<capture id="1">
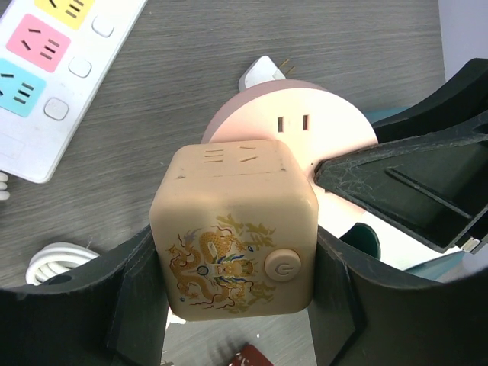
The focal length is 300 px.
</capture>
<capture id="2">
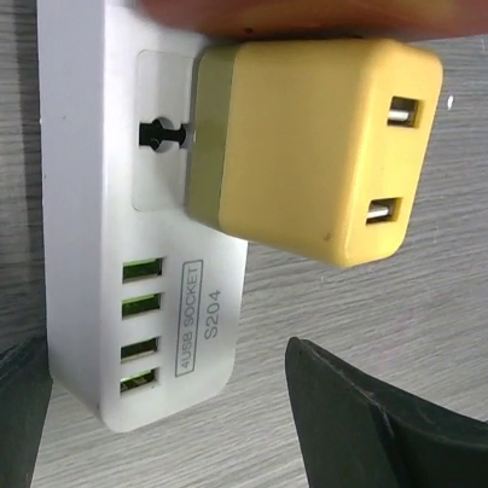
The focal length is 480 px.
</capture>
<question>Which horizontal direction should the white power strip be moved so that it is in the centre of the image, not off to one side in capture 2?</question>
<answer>right</answer>
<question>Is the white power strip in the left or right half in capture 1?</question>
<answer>left</answer>
